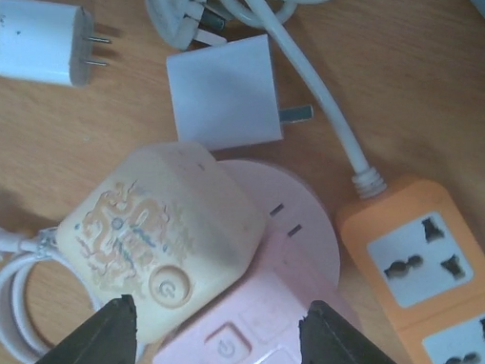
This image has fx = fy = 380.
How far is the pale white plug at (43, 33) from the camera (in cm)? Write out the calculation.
Physical size ≈ 4.1 cm
Edges: (37, 81), (48, 2)
Apparent size = √((48 - 37)² + (81 - 2)²) = 80 px
Distance = focal length × physical size / apparent size = 380 × 4.1 / 80 = 19.5 cm
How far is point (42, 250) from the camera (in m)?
0.221
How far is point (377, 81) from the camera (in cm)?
18.7
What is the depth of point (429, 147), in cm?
18.5
